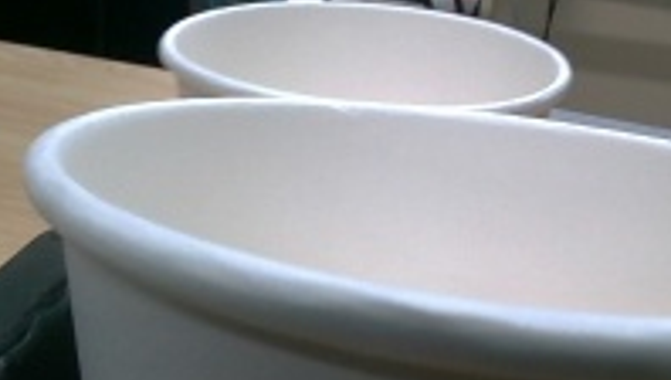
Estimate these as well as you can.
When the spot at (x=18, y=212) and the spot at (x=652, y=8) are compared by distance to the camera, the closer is the spot at (x=18, y=212).
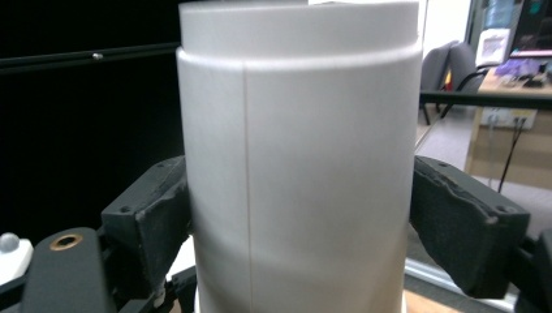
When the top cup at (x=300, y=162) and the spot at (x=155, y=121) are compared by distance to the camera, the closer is the top cup at (x=300, y=162).
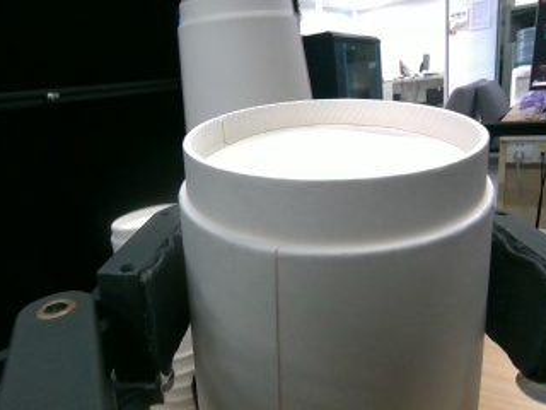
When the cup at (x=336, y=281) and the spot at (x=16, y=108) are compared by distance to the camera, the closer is the cup at (x=336, y=281).
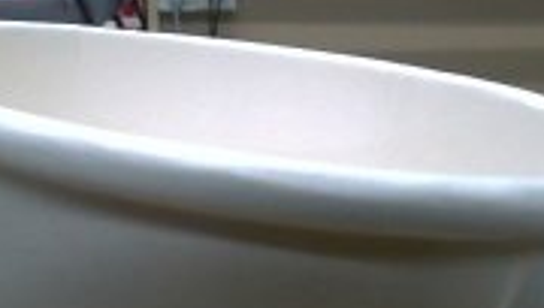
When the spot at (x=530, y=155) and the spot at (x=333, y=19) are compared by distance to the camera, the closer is the spot at (x=530, y=155).
